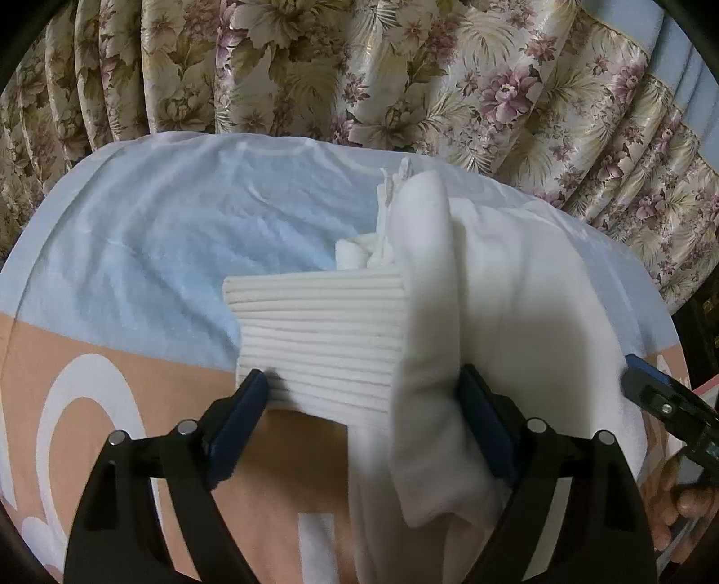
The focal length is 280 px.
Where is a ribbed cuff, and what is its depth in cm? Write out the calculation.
Position in the image: (326, 335)
Opposite edges: (313, 272), (322, 417)
Size in pixels = sqrt((322 - 313)**2 + (417 - 272)**2) = 145 px
Real size ~ 6.0 cm
Distance = focal length * real size / size in pixels = 280 * 6.0 / 145 = 11.6 cm
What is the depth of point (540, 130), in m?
0.42
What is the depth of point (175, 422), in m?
0.10
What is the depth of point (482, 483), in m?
0.07
